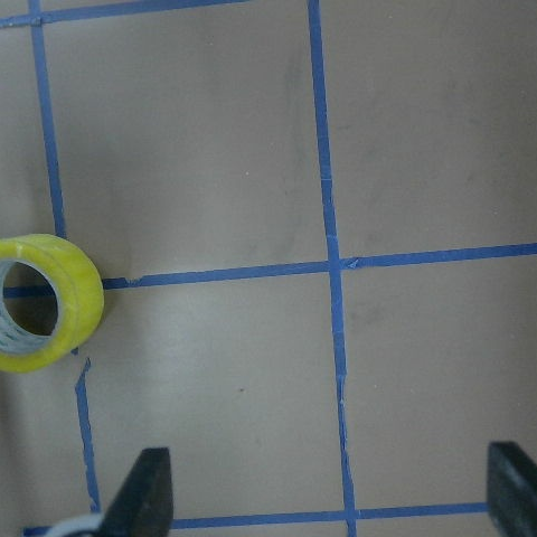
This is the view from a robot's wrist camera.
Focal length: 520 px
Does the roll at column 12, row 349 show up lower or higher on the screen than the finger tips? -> higher
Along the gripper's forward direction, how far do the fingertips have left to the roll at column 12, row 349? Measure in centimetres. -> 27.4 centimetres
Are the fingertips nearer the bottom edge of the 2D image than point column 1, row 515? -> no
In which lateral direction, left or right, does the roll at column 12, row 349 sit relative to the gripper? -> left
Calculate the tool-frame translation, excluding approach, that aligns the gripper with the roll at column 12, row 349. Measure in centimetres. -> 24.4 centimetres left / 4.1 centimetres down
